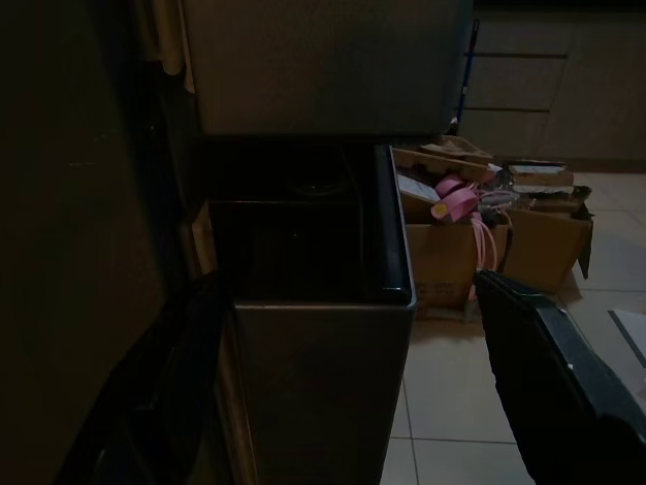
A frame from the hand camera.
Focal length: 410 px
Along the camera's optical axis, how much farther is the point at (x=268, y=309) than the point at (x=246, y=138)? 31 millimeters
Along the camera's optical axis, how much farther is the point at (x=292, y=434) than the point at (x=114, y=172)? 48 millimeters
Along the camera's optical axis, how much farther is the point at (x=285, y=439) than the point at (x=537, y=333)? 61 millimeters
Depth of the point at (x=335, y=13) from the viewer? 66 millimeters
